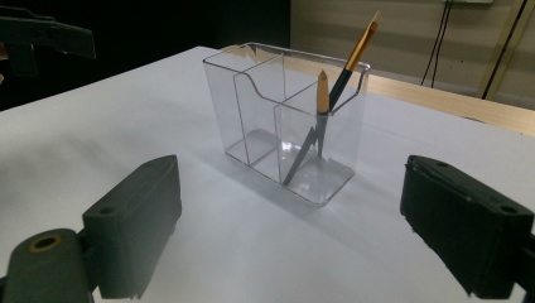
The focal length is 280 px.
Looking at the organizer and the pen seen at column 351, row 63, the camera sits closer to the pen.
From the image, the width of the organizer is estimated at 13.1 centimetres.
